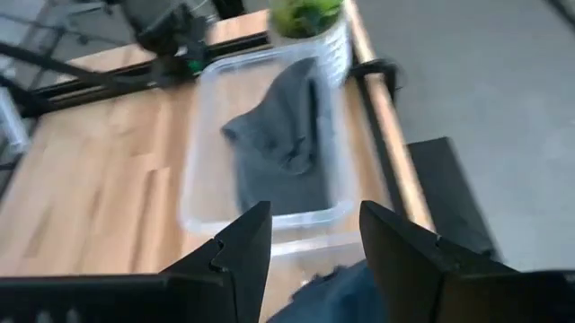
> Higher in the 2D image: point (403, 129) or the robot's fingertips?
Point (403, 129).
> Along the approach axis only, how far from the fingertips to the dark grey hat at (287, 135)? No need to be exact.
0.32 metres.
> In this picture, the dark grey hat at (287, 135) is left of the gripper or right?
Left.
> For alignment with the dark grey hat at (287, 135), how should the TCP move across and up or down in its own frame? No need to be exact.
Left: 0.02 metres, down: 0.06 metres.
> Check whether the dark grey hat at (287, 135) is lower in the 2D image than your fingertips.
No.
